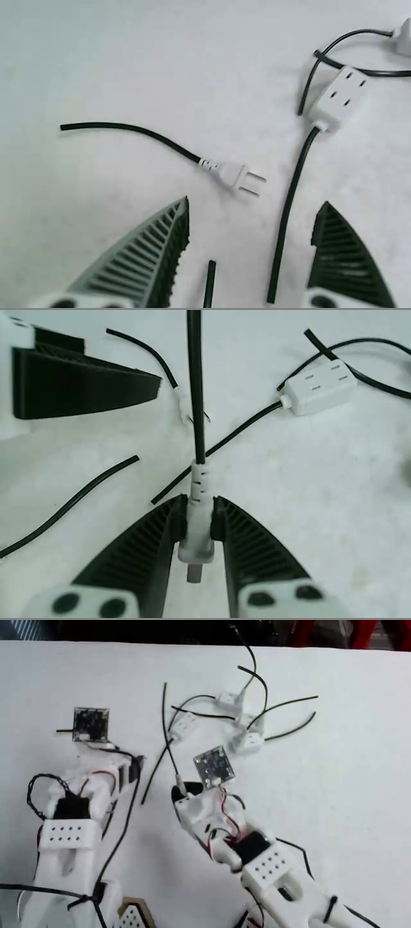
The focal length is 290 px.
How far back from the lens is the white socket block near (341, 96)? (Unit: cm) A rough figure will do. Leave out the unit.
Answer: 23
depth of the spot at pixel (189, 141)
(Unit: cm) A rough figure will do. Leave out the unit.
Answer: 25
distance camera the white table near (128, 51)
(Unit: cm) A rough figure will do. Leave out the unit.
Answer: 29
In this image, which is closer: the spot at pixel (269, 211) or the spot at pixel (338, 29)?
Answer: spot at pixel (269, 211)
